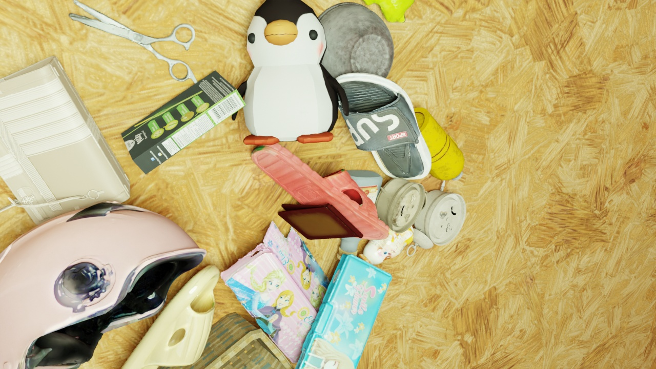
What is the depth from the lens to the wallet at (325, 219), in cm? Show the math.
Edges: (278, 213), (362, 237)
Actual size across the line of sight ≈ 13.8 cm
Size in the image = √((362 - 278)² + (237 - 213)²) = 87 px
Focal length ≈ 470 px
Depth = focal length · actual size / size in the image = 470 · 13.8 / 87 = 74.6 cm
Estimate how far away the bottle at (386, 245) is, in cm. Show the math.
Edges: (359, 257), (413, 228)
Actual size across the line of sight ≈ 11.1 cm
Size in the image = √((413 - 359)² + (257 - 228)²) = 61 px
Depth = focal length · actual size / size in the image = 470 · 11.1 / 61 = 85.5 cm
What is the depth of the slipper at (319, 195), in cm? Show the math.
Edges: (253, 150), (387, 235)
Actual size across the line of sight ≈ 24.6 cm
Size in the image = √((387 - 253)² + (235 - 150)²) = 159 px
Depth = focal length · actual size / size in the image = 470 · 24.6 / 159 = 72.7 cm
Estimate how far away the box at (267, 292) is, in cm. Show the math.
Edges: (221, 273), (298, 359)
Actual size across the line of sight ≈ 18.8 cm
Size in the image = √((298 - 221)² + (359 - 273)²) = 115 px
Depth = focal length · actual size / size in the image = 470 · 18.8 / 115 = 76.8 cm
